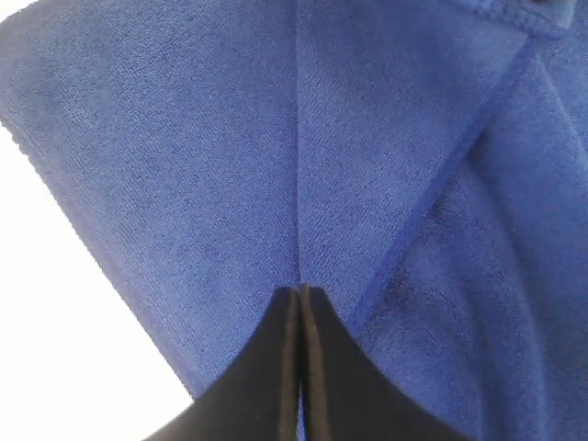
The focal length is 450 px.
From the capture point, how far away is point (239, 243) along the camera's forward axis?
0.572ft

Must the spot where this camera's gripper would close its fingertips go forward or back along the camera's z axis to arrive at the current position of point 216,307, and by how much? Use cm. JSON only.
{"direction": "forward", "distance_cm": 5.1}

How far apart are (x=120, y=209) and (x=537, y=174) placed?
16.0 cm

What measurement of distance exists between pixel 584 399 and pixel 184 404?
151 mm

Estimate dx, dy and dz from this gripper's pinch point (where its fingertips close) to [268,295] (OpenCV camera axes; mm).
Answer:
(-11, 4, 52)

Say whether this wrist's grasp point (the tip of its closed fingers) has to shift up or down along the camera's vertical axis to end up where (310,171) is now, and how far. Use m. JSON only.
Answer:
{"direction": "up", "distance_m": 0.043}

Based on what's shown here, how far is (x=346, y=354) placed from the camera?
83 millimetres

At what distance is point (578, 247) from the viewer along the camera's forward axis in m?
0.169

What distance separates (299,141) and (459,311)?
0.294 ft

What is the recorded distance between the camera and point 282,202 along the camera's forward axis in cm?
17.7

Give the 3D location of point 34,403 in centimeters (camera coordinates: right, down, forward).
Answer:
(-10.1, 8.0, 17.9)

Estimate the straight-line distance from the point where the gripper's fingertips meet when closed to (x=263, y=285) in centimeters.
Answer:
5.4

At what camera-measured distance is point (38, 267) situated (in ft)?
0.605

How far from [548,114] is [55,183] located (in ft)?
0.627

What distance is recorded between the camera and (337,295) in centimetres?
16.8

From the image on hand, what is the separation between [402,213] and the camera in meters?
0.174

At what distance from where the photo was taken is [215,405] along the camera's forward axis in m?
0.067

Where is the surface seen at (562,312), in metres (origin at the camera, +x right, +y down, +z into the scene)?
(0.101, 0.042, 0.171)

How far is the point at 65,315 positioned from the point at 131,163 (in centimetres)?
6.7

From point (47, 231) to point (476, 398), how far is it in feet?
0.586

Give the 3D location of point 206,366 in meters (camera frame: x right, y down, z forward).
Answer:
(-0.032, 0.062, 0.169)

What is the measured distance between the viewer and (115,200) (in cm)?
17.4
